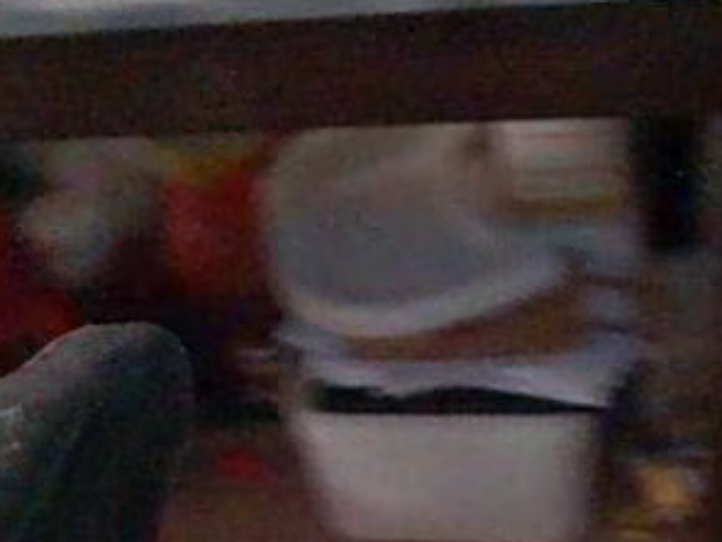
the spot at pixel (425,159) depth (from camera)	47.3 inches
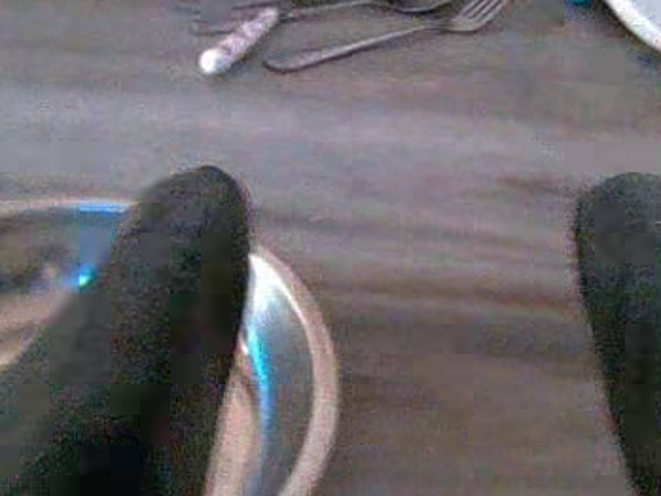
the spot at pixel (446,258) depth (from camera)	10.3 inches
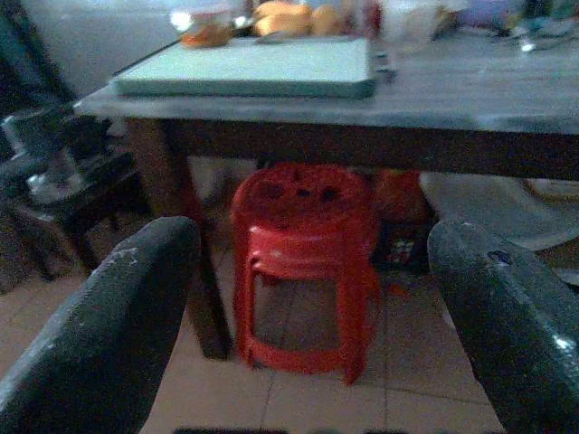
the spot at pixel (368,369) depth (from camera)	35.7 inches
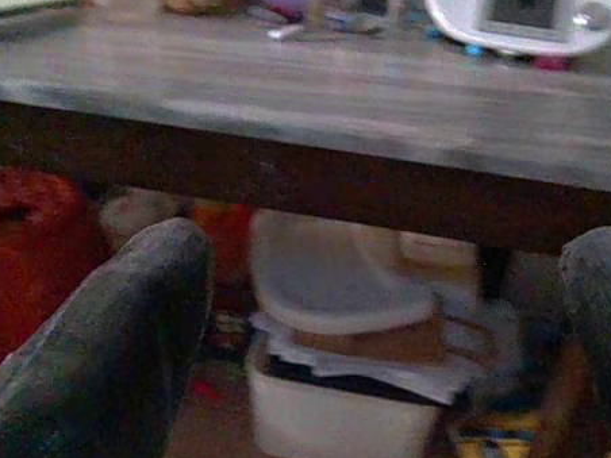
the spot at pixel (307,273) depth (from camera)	36.9 inches
